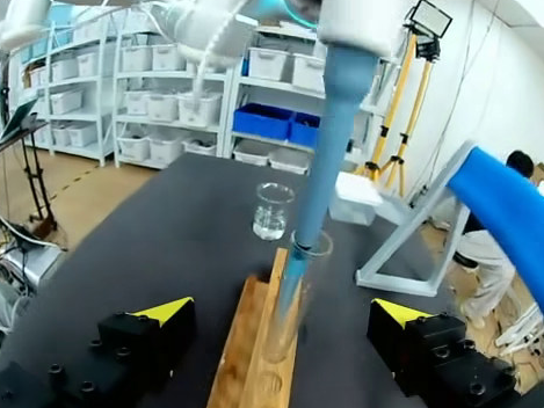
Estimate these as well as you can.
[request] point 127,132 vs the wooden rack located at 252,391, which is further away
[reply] Point 127,132
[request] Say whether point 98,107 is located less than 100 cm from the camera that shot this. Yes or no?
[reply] No
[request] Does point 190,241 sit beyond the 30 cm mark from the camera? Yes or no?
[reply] Yes
